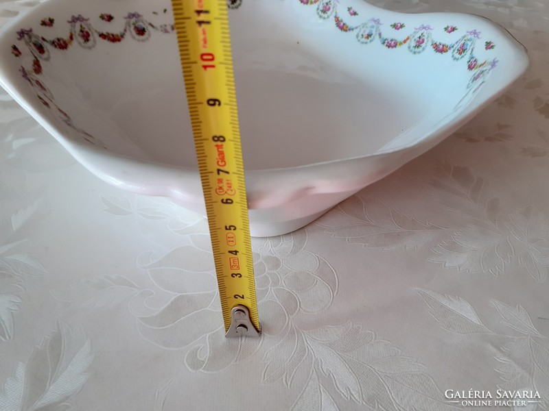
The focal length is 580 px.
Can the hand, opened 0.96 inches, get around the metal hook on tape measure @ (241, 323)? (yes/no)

Yes

